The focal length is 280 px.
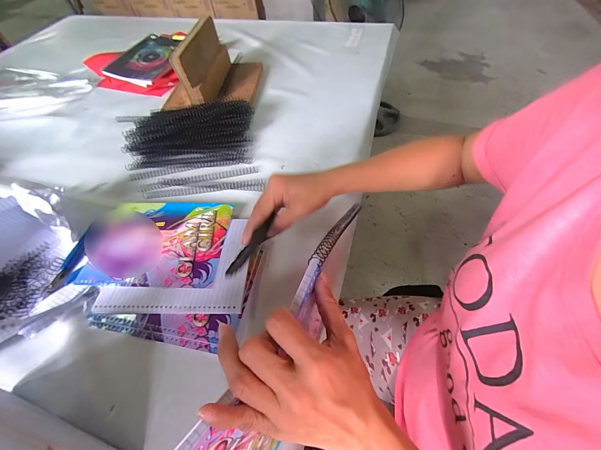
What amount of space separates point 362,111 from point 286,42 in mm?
357

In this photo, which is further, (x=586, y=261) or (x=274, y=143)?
(x=274, y=143)

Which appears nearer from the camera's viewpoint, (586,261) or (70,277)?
(586,261)

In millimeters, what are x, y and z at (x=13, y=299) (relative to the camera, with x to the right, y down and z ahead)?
(-398, 103, 402)

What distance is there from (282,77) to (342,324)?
642 millimetres

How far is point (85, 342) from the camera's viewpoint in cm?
36.7

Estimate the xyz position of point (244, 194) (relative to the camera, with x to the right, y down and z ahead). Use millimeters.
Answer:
(-96, -53, 485)

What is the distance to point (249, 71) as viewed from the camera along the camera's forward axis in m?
0.692

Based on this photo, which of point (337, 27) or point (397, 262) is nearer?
point (337, 27)

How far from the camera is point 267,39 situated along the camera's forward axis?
0.807m

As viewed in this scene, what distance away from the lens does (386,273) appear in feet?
3.942

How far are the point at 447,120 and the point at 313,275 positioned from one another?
201.1cm

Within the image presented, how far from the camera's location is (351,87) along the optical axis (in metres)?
0.663

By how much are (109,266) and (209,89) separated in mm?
427

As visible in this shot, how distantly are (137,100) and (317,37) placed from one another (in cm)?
50.7

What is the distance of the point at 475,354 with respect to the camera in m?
0.240

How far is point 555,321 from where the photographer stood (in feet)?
0.612

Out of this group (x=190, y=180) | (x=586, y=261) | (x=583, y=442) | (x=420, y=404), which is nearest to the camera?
(x=583, y=442)

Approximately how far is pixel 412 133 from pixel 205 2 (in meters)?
1.378

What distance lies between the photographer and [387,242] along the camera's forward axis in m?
1.213

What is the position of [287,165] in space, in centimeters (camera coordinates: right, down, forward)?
(-2.4, -11.0, 51.7)

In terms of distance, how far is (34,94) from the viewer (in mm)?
708

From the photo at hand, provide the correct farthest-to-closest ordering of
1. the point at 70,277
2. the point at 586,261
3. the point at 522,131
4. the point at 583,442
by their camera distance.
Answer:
the point at 70,277 → the point at 522,131 → the point at 586,261 → the point at 583,442
